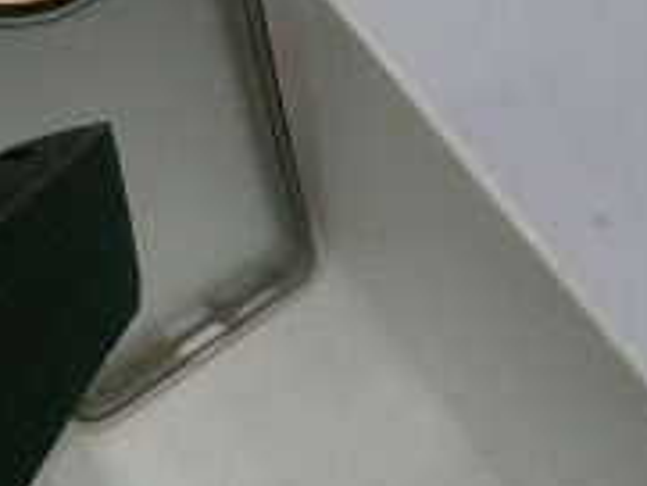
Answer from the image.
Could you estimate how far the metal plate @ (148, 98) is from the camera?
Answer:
I'd estimate 18.4 cm.
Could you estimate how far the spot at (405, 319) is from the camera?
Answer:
I'd estimate 21.7 cm.
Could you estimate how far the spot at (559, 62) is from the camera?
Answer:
I'd estimate 29.8 cm.
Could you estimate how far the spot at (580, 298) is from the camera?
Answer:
I'd estimate 13.9 cm.
